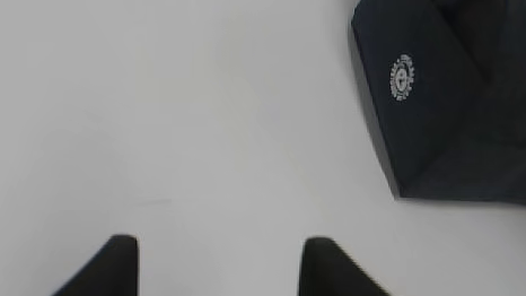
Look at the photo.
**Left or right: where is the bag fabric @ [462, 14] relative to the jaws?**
Right for the bag fabric @ [462, 14].

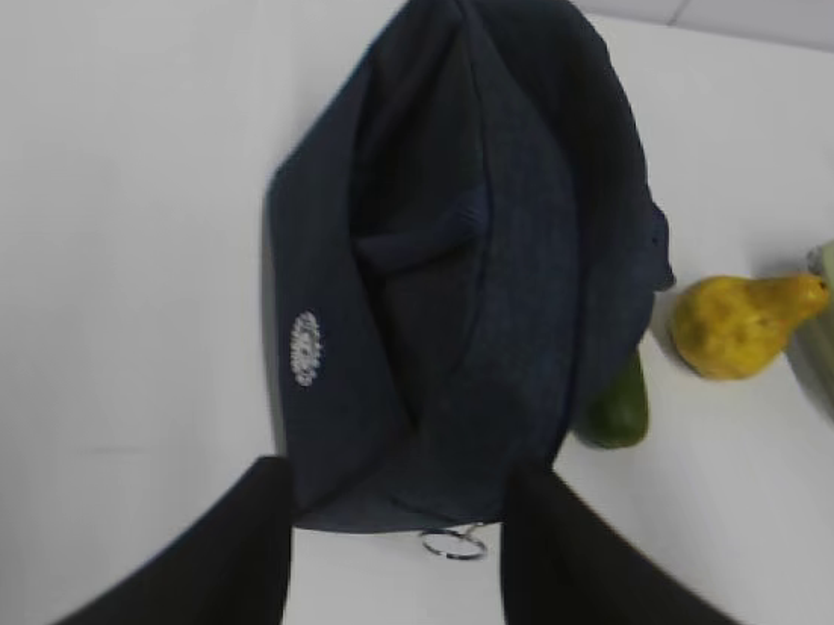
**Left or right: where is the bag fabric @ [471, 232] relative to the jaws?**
Right for the bag fabric @ [471, 232].

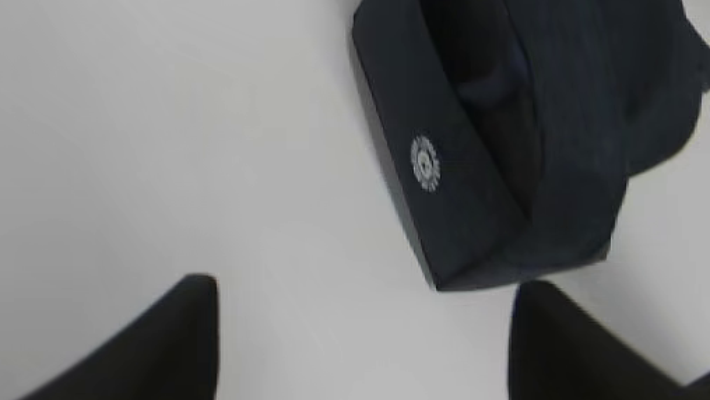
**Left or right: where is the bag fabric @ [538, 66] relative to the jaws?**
Right for the bag fabric @ [538, 66].

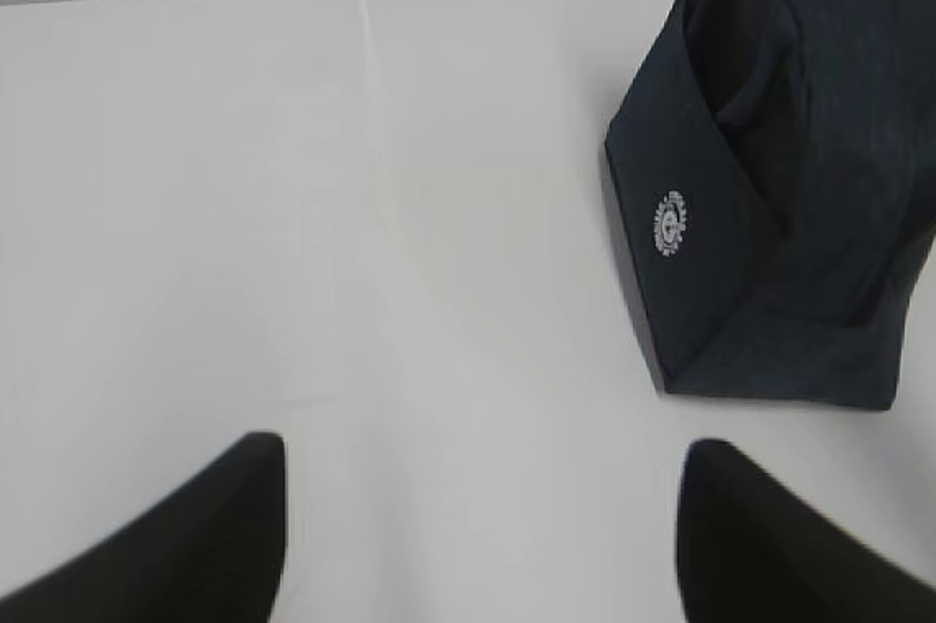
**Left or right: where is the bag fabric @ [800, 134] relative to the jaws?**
Right for the bag fabric @ [800, 134].

